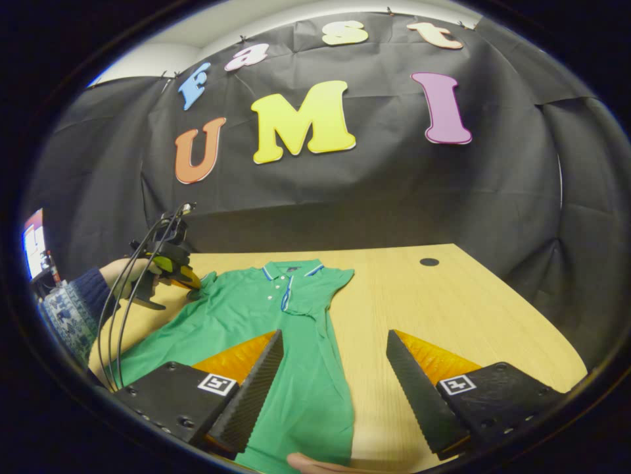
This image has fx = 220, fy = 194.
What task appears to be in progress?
Folding a shirt.
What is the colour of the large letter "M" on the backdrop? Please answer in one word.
Yellow
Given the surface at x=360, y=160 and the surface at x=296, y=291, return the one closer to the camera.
the surface at x=296, y=291
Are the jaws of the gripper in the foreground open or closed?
They are open.
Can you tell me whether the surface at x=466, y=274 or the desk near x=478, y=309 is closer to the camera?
the desk near x=478, y=309
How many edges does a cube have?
A cube has twelve edges.
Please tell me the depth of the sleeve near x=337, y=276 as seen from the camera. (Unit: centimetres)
approximately 48.0 cm
